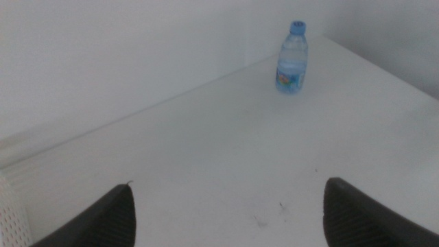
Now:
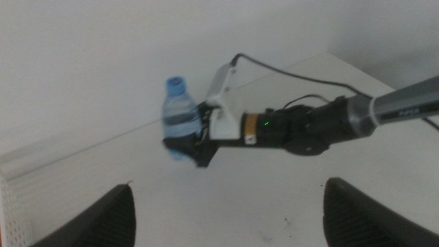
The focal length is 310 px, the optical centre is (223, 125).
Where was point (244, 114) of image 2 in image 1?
moved
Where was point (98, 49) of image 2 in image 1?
[89, 33]
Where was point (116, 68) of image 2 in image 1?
[108, 53]
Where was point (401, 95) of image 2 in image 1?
moved
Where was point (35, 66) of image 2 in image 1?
[25, 52]
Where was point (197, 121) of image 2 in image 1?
moved
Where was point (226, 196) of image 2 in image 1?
[221, 182]
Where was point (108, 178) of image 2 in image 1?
[103, 164]
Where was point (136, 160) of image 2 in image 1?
[130, 146]
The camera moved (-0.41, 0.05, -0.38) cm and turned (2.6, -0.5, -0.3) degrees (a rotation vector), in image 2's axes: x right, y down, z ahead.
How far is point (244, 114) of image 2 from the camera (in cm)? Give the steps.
Same point in image 1: it moved, so can't triangulate
Depth by eye ~ 49.2 cm
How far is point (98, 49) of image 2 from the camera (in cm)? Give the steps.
Same point in image 1: (89, 33)
Lens distortion: small
Corrected for the turn = (89, 33) rotated by (-2.6, 0.5, 0.3) degrees = (94, 48)
Disparity in x = 94 - 98 = -4 px, too small to triangulate
Depth by eye ~ 55.2 cm
